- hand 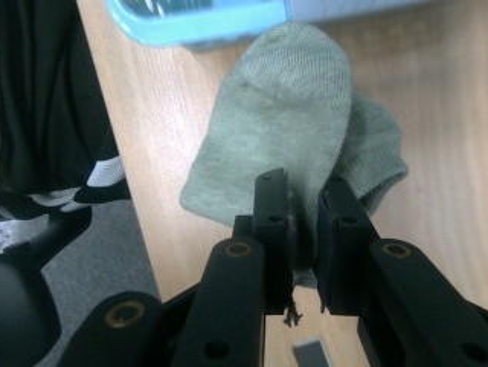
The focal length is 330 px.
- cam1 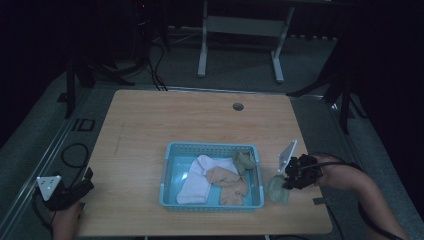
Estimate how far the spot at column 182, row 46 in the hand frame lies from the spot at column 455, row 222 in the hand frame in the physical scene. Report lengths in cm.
21 cm
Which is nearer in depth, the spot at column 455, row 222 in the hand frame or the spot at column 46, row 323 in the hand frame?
The spot at column 455, row 222 in the hand frame
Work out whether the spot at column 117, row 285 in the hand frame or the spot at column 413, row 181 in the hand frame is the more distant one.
The spot at column 117, row 285 in the hand frame
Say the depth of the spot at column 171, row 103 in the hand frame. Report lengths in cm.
21 cm
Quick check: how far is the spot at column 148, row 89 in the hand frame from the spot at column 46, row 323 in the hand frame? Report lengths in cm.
18 cm
